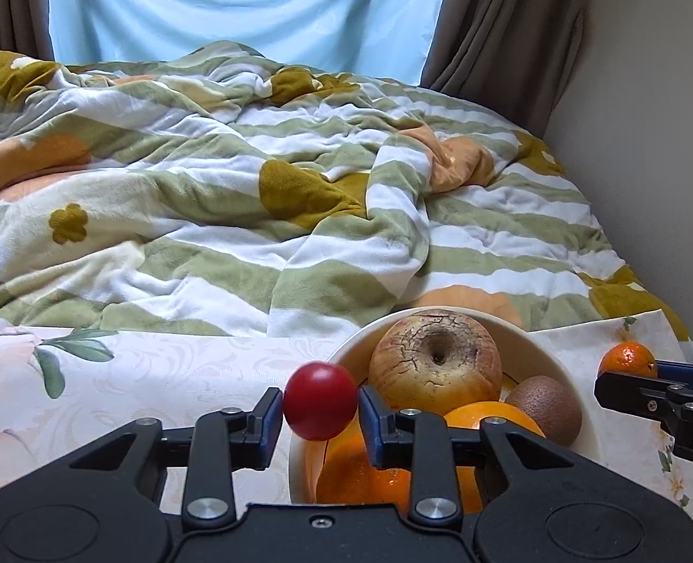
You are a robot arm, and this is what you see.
Calculate the distance from the brown kiwi at (543,406) to the spot at (72,439).
A: 14 cm
B: 27 cm
C: 7 cm
D: 53 cm
-> B: 27 cm
Which is nearest the camera out of the small red fruit at (321,401) and the spot at (4,377)?
A: the small red fruit at (321,401)
B: the spot at (4,377)
-> A: the small red fruit at (321,401)
Which is more close to camera, the spot at (424,357) or the spot at (551,373)?
A: the spot at (551,373)
B: the spot at (424,357)
-> B: the spot at (424,357)
Please identify which of the spot at (324,47) and the brown kiwi at (543,406) is nearest the camera.
A: the brown kiwi at (543,406)
B: the spot at (324,47)
-> A: the brown kiwi at (543,406)
Relative to the camera, is the spot at (362,168) nearer than the spot at (72,439)?
A: Yes
B: No
-> B: No
Depth of the spot at (17,156) from the viewer?
A: 70 cm
B: 32 cm
C: 47 cm
D: 104 cm
-> C: 47 cm
